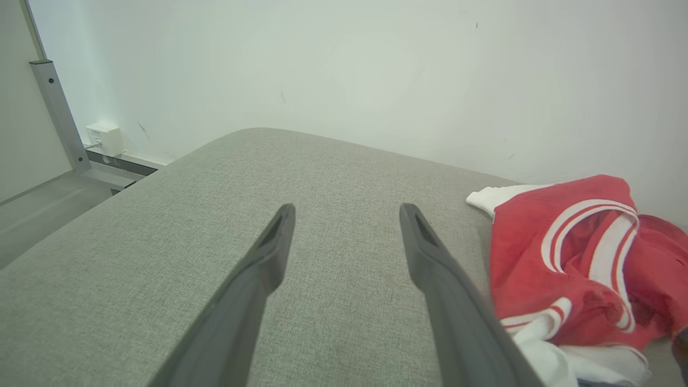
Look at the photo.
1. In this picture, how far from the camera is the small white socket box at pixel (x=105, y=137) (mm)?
776 mm.
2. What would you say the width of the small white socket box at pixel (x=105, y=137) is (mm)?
97 mm.
